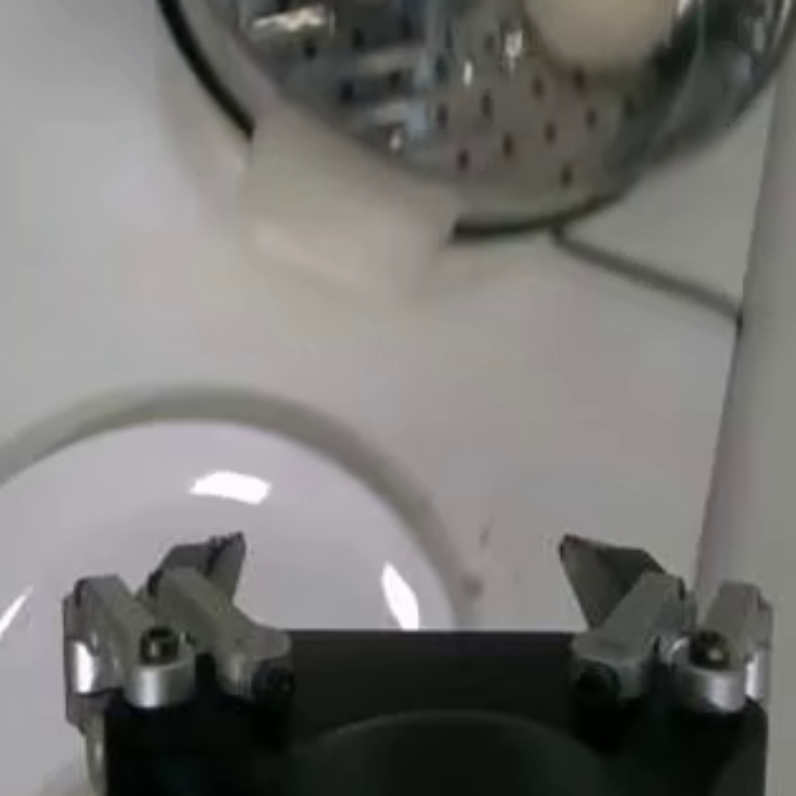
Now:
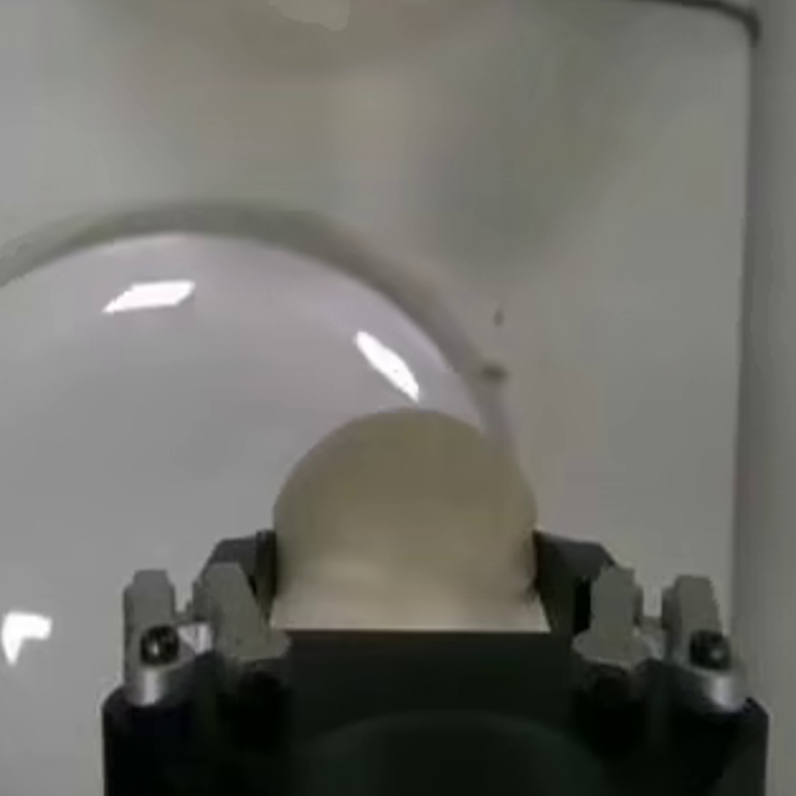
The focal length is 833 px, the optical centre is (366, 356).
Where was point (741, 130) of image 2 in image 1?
[716, 408]
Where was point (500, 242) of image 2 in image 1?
[495, 470]
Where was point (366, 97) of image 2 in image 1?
[406, 329]
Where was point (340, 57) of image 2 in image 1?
[391, 292]
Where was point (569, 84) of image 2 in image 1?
[577, 346]
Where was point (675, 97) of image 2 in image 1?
[664, 371]
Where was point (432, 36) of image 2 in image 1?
[470, 287]
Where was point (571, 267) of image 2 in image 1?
[552, 501]
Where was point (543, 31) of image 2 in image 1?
[563, 298]
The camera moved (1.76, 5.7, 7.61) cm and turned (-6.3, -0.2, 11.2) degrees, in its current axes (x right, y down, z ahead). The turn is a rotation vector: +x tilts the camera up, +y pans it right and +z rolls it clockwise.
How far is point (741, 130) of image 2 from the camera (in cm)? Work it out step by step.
In image 1: (716, 408)
Lens distortion: small
With the camera's turn undone = (716, 408) rotated by (6.3, 0.2, -11.2) degrees = (715, 247)
Parallax in y = 247 − 130 = 117 px
Pixels from centre = 247 − 356 = -109 px
Depth = (focal length × move down − pixels from centre × move ahead) ÷ parallax = (833 × 5.7 − (-109) × 7.61) ÷ 117 = (4748.1 − (-829.49)) ÷ 117 = 5577.59 ÷ 117 = 47.7 cm
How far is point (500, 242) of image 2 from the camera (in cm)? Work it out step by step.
In image 1: (495, 470)
Lens distortion: small
With the camera's turn undone = (495, 470) rotated by (6.3, 0.2, -11.2) degrees = (508, 351)
Parallax in y = 351 − 242 = 109 px
Pixels from centre = 351 − 356 = -5 px
Depth = (focal length × move down − pixels from centre × move ahead) ÷ parallax = (833 × 5.7 − (-5) × 7.61) ÷ 109 = (4748.1 − (-38.05)) ÷ 109 = 4786.15 ÷ 109 = 43.9 cm
